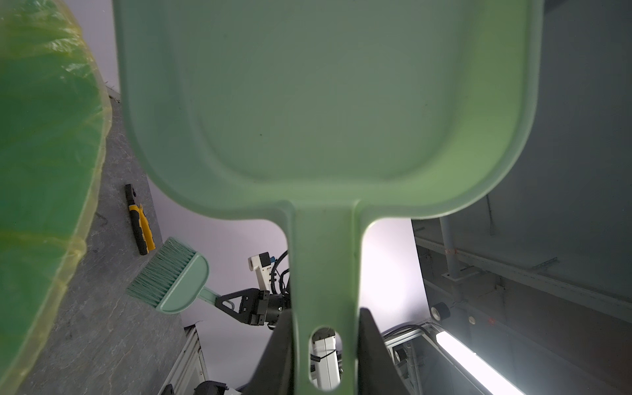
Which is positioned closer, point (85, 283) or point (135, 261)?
point (85, 283)

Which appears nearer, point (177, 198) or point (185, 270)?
point (177, 198)

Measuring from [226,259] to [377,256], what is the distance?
60.2 centimetres

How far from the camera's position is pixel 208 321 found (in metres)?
0.810

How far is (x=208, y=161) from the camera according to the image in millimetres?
101

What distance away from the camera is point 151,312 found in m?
0.572

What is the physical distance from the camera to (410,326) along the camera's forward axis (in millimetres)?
972

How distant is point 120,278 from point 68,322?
0.138 metres

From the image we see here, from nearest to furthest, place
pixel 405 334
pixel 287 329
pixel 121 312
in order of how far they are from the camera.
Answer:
pixel 287 329 → pixel 121 312 → pixel 405 334

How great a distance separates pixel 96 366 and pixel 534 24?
65.9cm

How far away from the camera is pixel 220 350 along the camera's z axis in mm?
824

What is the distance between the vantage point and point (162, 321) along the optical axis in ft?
2.005

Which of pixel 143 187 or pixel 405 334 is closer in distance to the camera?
pixel 143 187

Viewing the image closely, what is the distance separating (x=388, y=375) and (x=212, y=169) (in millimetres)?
97

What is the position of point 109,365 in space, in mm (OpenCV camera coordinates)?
(-399, 303, 421)

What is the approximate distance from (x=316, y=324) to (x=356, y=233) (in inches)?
1.38

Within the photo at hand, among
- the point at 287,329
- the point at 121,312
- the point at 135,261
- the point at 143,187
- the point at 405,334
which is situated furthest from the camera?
the point at 405,334

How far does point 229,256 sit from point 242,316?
377 mm

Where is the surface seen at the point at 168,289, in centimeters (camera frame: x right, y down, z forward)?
(-30.1, 17.8, 44.2)

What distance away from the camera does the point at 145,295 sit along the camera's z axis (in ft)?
1.386

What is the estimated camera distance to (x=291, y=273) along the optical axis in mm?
79

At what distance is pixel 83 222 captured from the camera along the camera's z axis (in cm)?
12.1

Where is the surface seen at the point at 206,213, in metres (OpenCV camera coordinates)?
(-0.040, 0.006, 0.078)
